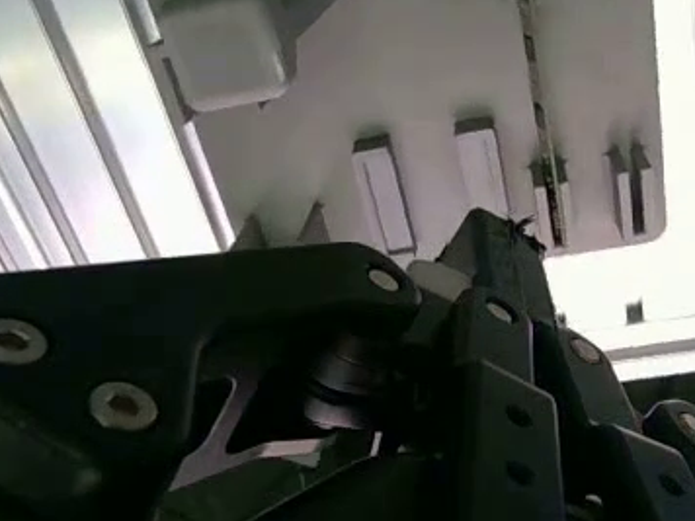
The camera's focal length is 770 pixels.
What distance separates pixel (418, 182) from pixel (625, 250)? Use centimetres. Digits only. 11.0
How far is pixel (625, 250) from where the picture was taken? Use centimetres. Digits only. 37.2
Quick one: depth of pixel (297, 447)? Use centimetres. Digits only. 11.6
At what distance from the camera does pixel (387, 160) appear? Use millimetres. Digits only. 349
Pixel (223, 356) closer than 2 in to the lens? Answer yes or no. No
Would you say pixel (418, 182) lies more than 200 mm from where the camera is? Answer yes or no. Yes
